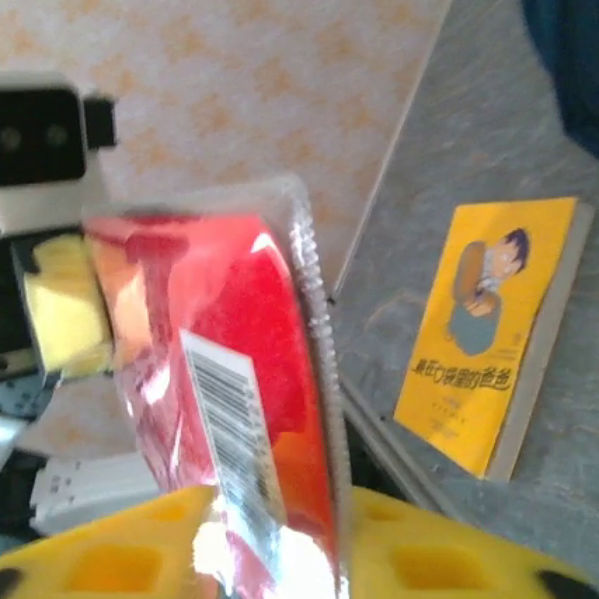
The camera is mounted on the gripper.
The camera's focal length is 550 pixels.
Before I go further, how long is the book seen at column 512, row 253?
Maybe 21.0 cm.
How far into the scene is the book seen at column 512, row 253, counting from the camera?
It's about 42.7 cm away.
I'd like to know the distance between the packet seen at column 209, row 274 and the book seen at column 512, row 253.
It's about 39.2 cm.
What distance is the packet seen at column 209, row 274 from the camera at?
Depth: 8.9 cm.
